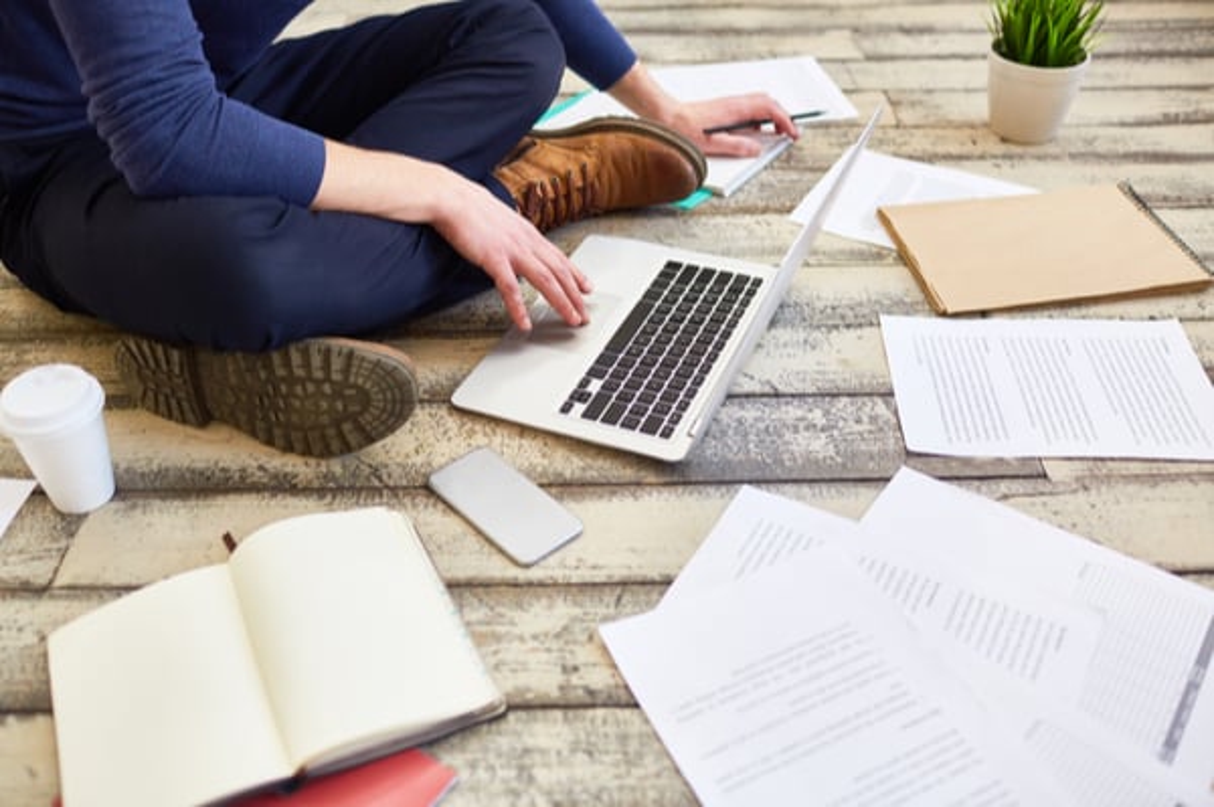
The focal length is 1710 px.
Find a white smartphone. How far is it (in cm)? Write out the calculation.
Position in the image: (504, 506)
Edges: (444, 466), (567, 543)
Size in the image = sqrt((567 - 444)**2 + (543 - 466)**2) = 145 px
Physical size ~ 11.6 cm
Distance = focal length * physical size / size in the image = 1710 * 11.6 / 145 = 136.8 cm
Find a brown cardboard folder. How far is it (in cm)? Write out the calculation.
Position in the image: (1041, 247)
Edges: (899, 247), (1198, 259)
Size in the image = sqrt((1198 - 899)**2 + (259 - 247)**2) = 299 px
Physical size ~ 28.4 cm
Distance = focal length * physical size / size in the image = 1710 * 28.4 / 299 = 162.4 cm
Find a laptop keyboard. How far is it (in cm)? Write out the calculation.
Position in the image: (662, 350)
Edges: (599, 421), (731, 274)
Size in the image = sqrt((731 - 599)**2 + (421 - 274)**2) = 198 px
Physical size ~ 16.9 cm
Distance = focal length * physical size / size in the image = 1710 * 16.9 / 198 = 146.0 cm
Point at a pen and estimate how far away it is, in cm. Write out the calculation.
Position in the image: (763, 122)
Edges: (705, 132), (824, 112)
Size in the image = sqrt((824 - 705)**2 + (132 - 112)**2) = 121 px
Physical size ~ 13.5 cm
Distance = focal length * physical size / size in the image = 1710 * 13.5 / 121 = 190.8 cm
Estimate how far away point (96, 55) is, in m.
1.276
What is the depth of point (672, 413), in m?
1.402
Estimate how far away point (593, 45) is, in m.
1.714
